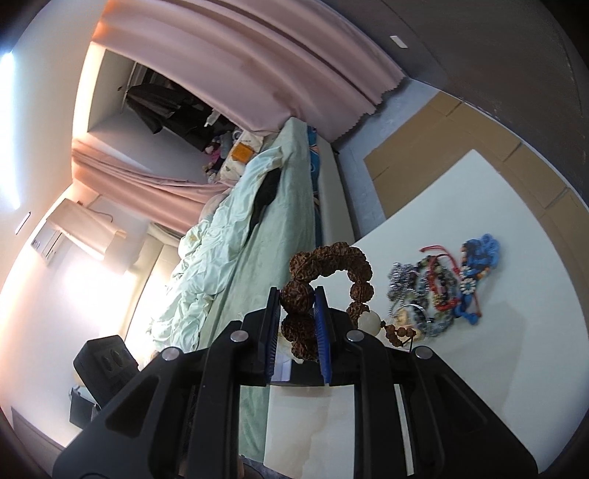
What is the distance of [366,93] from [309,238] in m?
1.237

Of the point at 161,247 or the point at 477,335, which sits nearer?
the point at 477,335

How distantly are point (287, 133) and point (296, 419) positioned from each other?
1374 mm

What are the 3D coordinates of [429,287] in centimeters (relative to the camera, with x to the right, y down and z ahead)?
(14.6, 5.6, 21.0)

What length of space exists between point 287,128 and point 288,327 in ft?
4.703

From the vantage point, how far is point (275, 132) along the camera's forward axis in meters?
1.485

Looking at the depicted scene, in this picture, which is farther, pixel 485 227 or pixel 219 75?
pixel 219 75

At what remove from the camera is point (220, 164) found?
2.297 metres

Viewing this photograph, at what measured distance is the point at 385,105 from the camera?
135.4cm

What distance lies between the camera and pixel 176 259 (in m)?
2.384

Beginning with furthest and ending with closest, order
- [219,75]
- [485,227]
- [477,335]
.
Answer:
[219,75], [485,227], [477,335]

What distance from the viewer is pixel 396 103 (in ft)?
4.096

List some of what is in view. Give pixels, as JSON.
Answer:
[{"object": "brown seed-bead bracelet", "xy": [331, 269]}, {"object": "white table", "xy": [515, 228]}]

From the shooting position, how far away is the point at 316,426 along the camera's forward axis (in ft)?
0.735

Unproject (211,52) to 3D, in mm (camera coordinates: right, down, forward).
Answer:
(-572, -1263, 1093)

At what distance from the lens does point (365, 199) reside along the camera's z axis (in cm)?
113.3

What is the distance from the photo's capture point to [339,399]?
0.748 ft

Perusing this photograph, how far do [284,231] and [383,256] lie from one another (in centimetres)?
40.2
